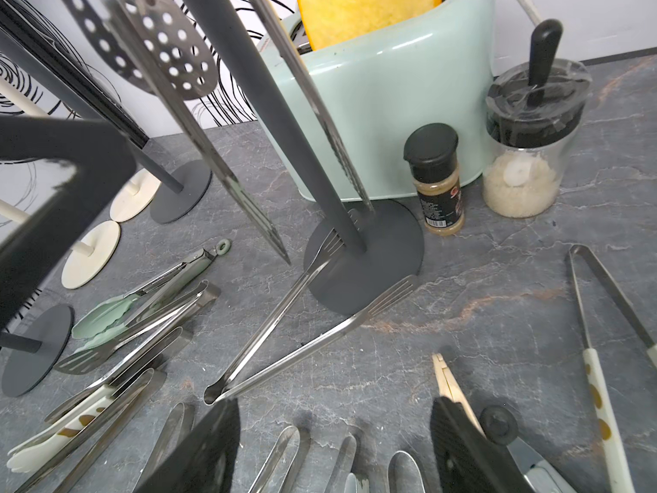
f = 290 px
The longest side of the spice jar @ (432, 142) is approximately one hundred six millimetres.
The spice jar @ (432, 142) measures thirty-six millimetres across.
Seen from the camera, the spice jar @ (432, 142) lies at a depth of two hundred twenty-four millimetres.
